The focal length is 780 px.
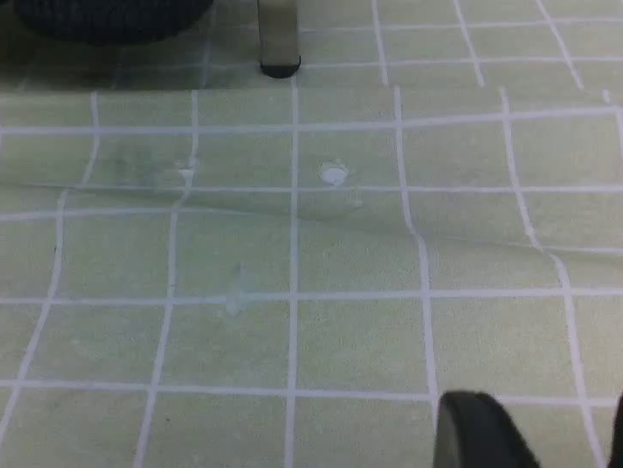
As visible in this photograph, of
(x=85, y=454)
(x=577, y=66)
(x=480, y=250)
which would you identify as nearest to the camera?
(x=85, y=454)

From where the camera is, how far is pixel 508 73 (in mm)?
386

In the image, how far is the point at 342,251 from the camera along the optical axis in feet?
0.959

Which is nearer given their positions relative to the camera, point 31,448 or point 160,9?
point 31,448

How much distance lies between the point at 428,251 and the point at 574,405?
0.248 ft

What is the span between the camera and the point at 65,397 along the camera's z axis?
0.242 metres

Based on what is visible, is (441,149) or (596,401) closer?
(596,401)

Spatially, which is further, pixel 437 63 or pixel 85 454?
pixel 437 63

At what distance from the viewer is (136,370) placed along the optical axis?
25.0 centimetres

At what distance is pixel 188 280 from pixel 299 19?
0.203 meters

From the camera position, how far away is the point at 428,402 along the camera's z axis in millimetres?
243

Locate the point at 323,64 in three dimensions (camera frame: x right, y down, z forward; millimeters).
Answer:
(5, -84, 395)

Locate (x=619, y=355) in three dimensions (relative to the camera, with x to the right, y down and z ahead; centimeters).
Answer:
(9.7, 3.9, 25.8)

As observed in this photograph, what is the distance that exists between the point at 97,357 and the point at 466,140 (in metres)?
0.181

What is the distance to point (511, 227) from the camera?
0.305 metres

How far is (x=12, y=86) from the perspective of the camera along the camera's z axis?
14.87 inches

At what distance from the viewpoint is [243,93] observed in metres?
0.367

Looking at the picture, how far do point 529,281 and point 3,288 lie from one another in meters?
0.189

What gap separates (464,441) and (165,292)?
19.1cm

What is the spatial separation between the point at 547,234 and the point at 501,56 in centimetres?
12.9

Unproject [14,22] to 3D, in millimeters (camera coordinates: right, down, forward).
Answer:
(-166, -118, 428)

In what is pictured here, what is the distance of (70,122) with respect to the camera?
13.89 inches

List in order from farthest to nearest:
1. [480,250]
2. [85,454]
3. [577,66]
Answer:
[577,66]
[480,250]
[85,454]
